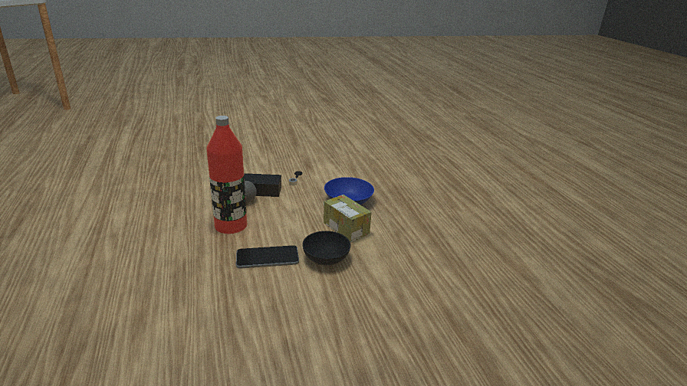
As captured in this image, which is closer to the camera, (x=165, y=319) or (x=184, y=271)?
(x=165, y=319)

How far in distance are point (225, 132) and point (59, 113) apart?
49.82 inches

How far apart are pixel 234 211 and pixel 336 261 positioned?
0.312m

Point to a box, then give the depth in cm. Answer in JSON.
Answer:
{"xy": [346, 217], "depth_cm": 121.7}

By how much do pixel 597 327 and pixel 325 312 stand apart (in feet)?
1.919

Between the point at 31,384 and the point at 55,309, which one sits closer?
the point at 31,384

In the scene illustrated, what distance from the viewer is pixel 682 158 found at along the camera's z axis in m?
1.858

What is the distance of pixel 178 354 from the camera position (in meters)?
0.884

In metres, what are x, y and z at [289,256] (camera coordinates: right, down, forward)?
(-0.134, 0.159, 1.156)

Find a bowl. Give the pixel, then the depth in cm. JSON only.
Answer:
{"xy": [326, 247], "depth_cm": 120.0}

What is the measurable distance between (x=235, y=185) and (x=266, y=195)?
0.249m

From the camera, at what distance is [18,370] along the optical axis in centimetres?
83.7

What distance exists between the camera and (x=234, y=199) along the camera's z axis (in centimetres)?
120.4

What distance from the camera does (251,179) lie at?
4.701ft

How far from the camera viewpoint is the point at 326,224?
4.282 feet

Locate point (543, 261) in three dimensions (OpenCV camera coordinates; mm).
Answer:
(515, 177, 1201)

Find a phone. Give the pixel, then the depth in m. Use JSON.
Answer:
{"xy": [267, 256], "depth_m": 1.152}

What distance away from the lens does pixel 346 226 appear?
1228 mm

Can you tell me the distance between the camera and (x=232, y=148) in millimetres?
1146

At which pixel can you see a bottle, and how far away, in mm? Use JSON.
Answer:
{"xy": [227, 178], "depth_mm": 1170}

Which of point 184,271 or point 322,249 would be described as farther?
point 322,249
